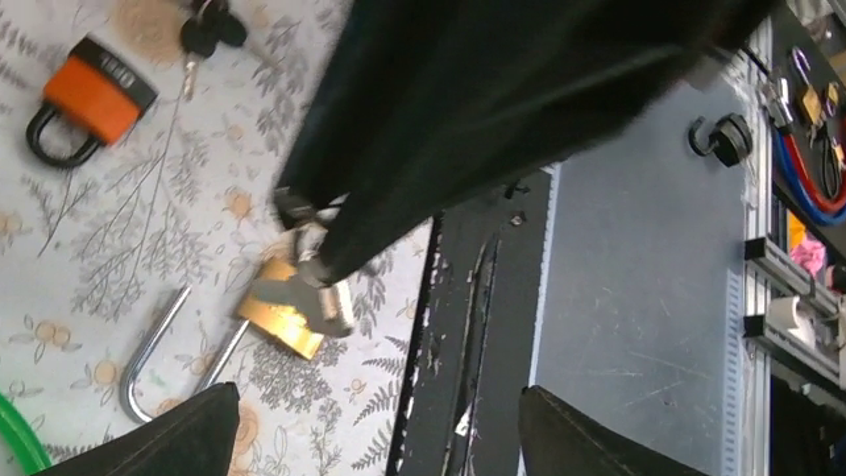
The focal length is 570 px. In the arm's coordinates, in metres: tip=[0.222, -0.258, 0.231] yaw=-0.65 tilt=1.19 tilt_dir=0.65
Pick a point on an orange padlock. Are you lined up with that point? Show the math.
Orange padlock: pixel (98, 92)
Going straight down, the gripper lands at: (172, 427)
Error right in the picture ≈ -0.063 m
Error up in the picture ≈ 0.176 m
Picture right, in the arm's axes = (cos(yaw), sin(yaw)) = (cos(-0.65), sin(-0.65)) = (0.796, -0.605)
Picture up, in the arm's axes = (-sin(yaw), cos(yaw)) = (0.605, 0.796)
Move = error right · picture right + error up · picture up = -0.063 · (0.796, -0.605) + 0.176 · (0.605, 0.796) = (0.056, 0.178) m
Target = tip + move = (0.222, -0.258) + (0.056, 0.178) = (0.278, -0.080) m
Length of the move = √(0.056² + 0.178²) = 0.187 m
Lined up (within 0.02 m)? 0.187 ≥ 0.02, so no
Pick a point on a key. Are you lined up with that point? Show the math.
Key: pixel (199, 38)
Going straight down, the gripper lands at: (172, 427)
Error right in the picture ≈ -0.010 m (measured parallel to the ground, though from here the point appears right of the landing spot)
Error up in the picture ≈ 0.244 m
Picture right, in the arm's axes = (cos(yaw), sin(yaw)) = (cos(-0.65), sin(-0.65)) = (0.796, -0.605)
Picture up, in the arm's axes = (-sin(yaw), cos(yaw)) = (0.605, 0.796)
Move = error right · picture right + error up · picture up = -0.010 · (0.796, -0.605) + 0.244 · (0.605, 0.796) = (0.140, 0.200) m
Target = tip + move = (0.222, -0.258) + (0.140, 0.200) = (0.362, -0.058) m
Length of the move = √(0.140² + 0.200²) = 0.244 m
Lined up (within 0.02 m)? 0.244 ≥ 0.02, so no
